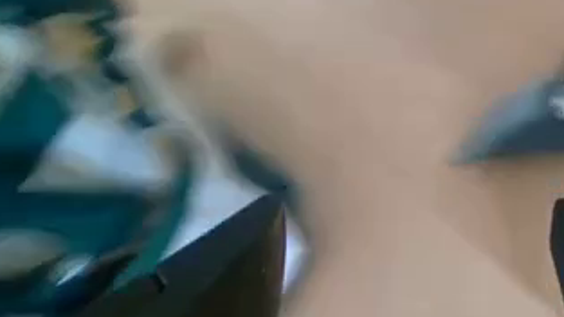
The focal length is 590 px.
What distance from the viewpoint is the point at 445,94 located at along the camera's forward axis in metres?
0.22

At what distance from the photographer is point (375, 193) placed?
0.786 ft

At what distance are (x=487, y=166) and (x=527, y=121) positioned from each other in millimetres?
24

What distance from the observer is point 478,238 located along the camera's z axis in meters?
0.20

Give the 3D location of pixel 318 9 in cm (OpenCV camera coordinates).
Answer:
(1.9, -7.4, 28.9)

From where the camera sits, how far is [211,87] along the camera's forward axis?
0.34 m

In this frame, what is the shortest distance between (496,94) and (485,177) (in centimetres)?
3.1

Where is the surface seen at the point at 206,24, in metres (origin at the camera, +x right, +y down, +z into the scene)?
(-0.044, -0.082, 0.361)

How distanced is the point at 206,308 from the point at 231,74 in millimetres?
270

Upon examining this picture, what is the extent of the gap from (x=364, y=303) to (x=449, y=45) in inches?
4.25

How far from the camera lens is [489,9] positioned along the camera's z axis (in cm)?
21.4

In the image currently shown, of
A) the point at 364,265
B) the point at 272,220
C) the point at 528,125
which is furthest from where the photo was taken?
the point at 364,265

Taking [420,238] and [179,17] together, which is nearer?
[420,238]

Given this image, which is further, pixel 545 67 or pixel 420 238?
pixel 420 238

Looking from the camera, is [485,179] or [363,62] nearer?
[485,179]

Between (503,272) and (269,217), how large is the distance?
0.13 metres

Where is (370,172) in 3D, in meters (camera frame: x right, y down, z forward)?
(0.038, 0.006, 0.243)

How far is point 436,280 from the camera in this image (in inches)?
8.28

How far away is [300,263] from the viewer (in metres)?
0.26

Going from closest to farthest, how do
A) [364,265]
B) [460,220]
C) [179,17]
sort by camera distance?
[460,220], [364,265], [179,17]

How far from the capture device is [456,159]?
21.3cm

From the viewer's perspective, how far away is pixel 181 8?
0.39m

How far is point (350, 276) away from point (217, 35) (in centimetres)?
17.6
